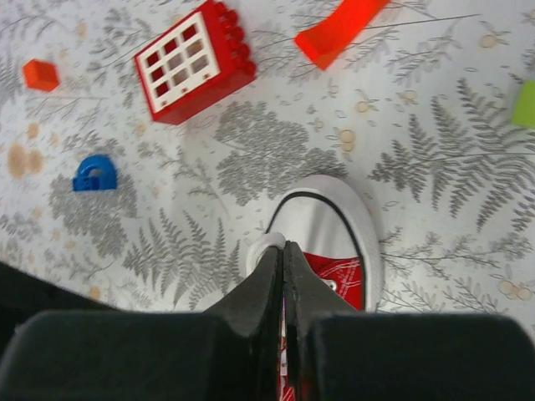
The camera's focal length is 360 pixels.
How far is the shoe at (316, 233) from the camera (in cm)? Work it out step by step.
Physical span ≈ 8.0 cm
Endpoints: (271, 219), (379, 254)
Apparent span = √((379 - 271)² + (254 - 219)²) = 114 px
Depth = focal length × physical span / apparent span = 360 × 8.0 / 114 = 25.3 cm
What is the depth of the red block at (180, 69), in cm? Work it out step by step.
Physical span ≈ 10.1 cm
Endpoints: (144, 91), (243, 32)
Apparent span = √((243 - 144)² + (91 - 32)²) = 115 px
Depth = focal length × physical span / apparent span = 360 × 10.1 / 115 = 31.6 cm
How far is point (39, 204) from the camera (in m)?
0.456
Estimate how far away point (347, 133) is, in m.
0.274
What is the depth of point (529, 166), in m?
0.225
